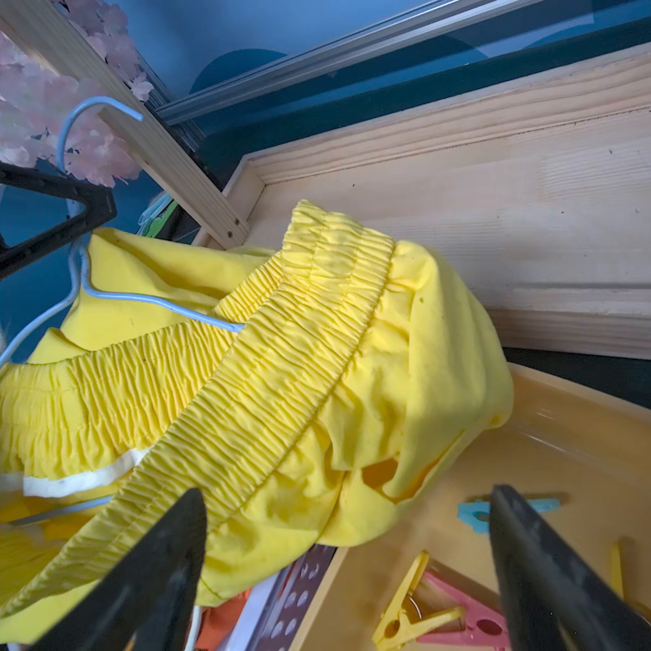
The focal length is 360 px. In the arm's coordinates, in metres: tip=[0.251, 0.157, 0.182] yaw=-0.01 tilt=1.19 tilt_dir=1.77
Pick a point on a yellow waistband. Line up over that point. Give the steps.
Yellow waistband: pixel (269, 366)
Going straight down, the gripper lands at: (472, 573)
Error right in the picture ≈ -0.043 m
Error up in the picture ≈ 0.060 m
Picture right, in the arm's axes = (cos(yaw), sin(yaw)) = (cos(-0.01), sin(-0.01)) = (1.000, -0.010)
Picture up, in the arm's axes = (-sin(yaw), cos(yaw)) = (0.010, 1.000)
Move = error right · picture right + error up · picture up = -0.043 · (1.000, -0.010) + 0.060 · (0.010, 1.000) = (-0.042, 0.060) m
Goal = tip + move = (0.251, 0.157) + (-0.042, 0.060) = (0.209, 0.217) m
Length of the move = √((-0.042)² + 0.060²) = 0.073 m
Lined up to begin with (within 0.02 m)? 0.073 ≥ 0.02, so no
